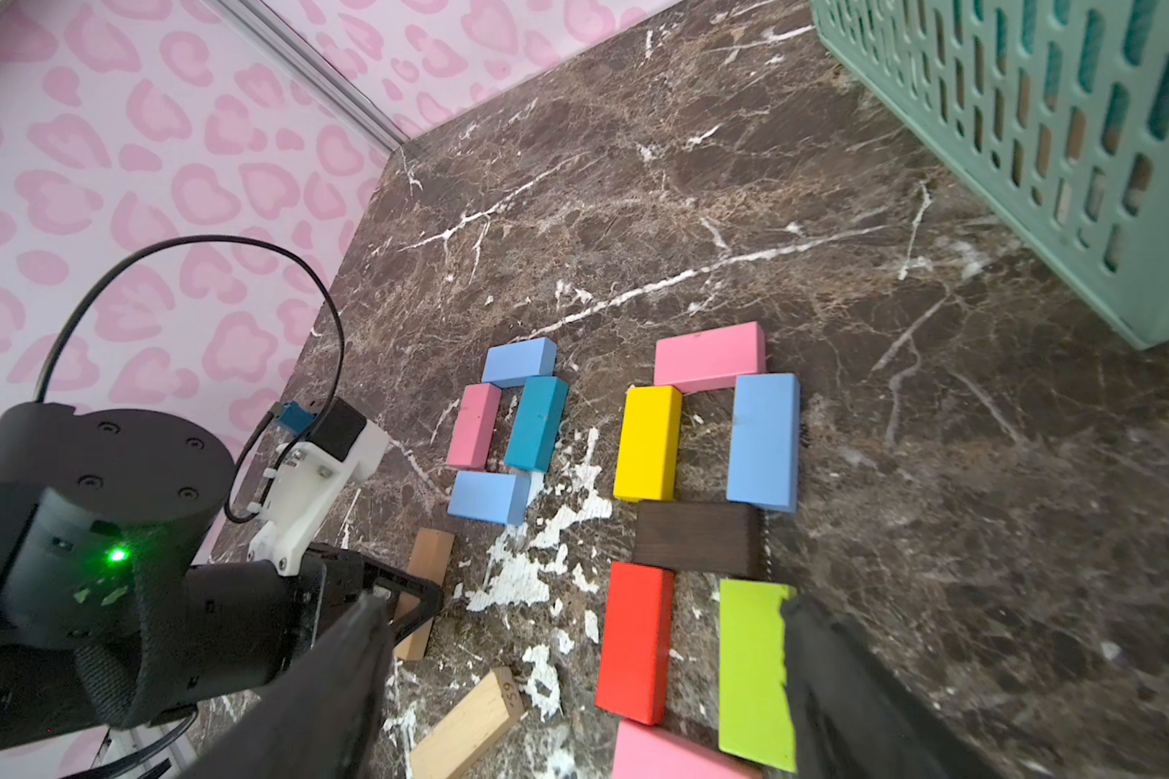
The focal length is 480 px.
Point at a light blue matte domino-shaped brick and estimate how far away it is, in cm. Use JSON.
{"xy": [762, 475], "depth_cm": 22.8}
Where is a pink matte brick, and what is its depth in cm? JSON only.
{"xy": [699, 361], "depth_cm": 27.2}
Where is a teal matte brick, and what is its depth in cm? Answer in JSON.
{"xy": [546, 391], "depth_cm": 33.4}
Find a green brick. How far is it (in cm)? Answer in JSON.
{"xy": [757, 726], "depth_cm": 19.1}
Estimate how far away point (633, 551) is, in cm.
26.7
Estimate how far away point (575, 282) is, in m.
0.39
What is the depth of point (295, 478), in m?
0.28
